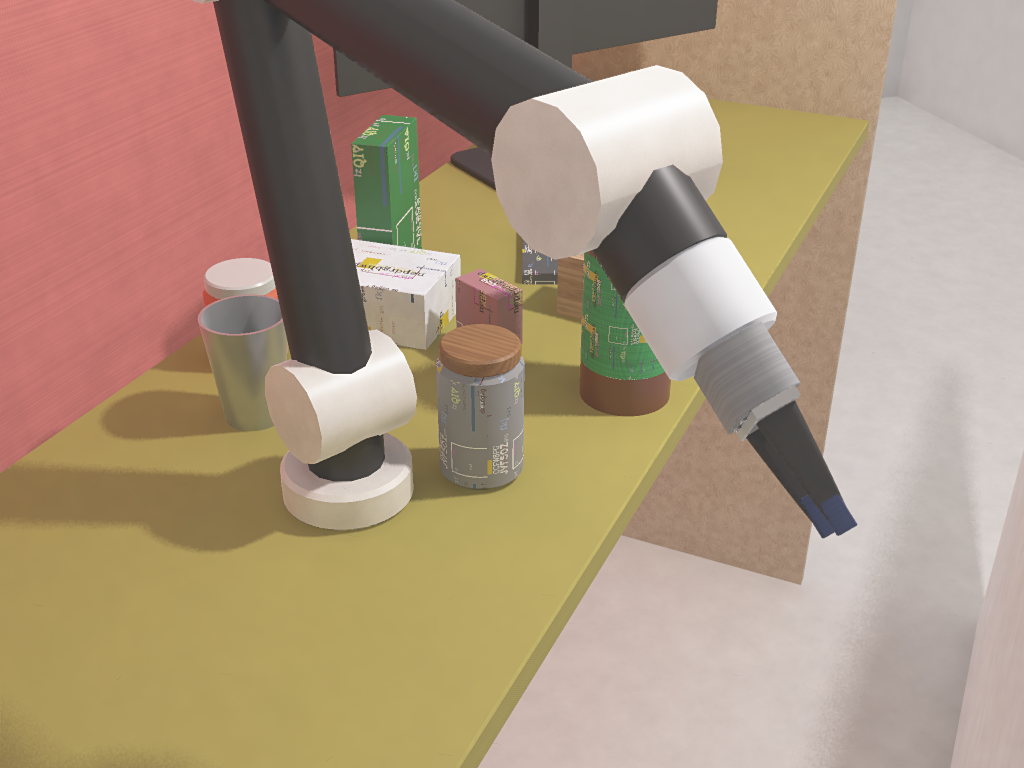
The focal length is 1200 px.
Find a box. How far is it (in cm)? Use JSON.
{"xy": [388, 182], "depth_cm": 127.9}
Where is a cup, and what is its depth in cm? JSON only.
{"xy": [243, 354], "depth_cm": 105.4}
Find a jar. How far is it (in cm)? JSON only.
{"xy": [480, 406], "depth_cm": 97.7}
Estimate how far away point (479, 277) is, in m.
1.20
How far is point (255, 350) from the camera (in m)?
1.05
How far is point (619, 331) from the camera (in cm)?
108.5
